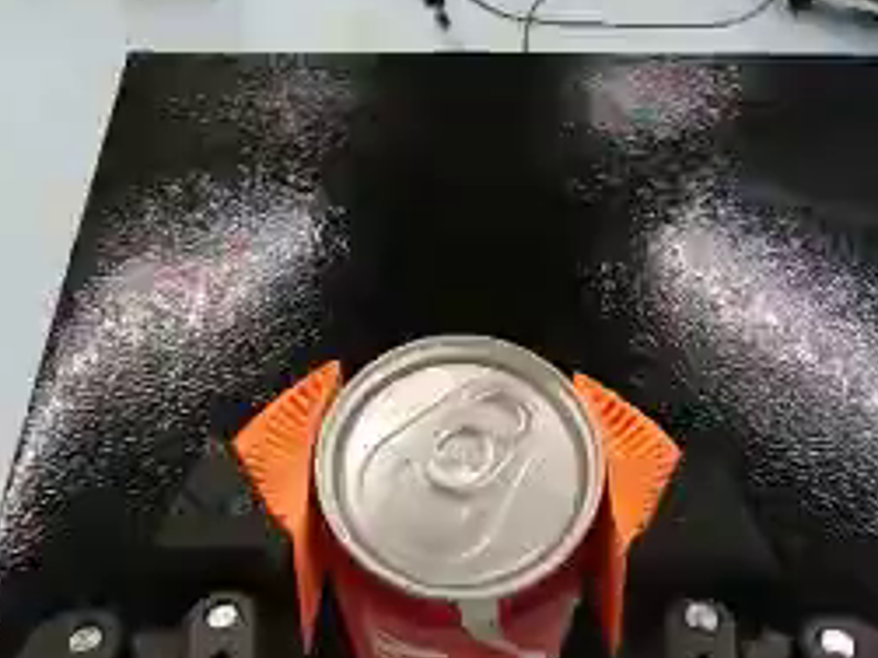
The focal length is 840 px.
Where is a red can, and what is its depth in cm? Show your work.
Position in the image: (459, 453)
Edges: (334, 535), (585, 535)
Span in pixels = 585 - 334 = 251 px
True span ≈ 4.7 cm
Depth = focal length * true span / span in pixels = 840 * 4.7 / 251 = 15.7 cm
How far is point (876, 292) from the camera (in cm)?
37.4
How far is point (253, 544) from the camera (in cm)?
13.6
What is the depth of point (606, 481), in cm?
16.2
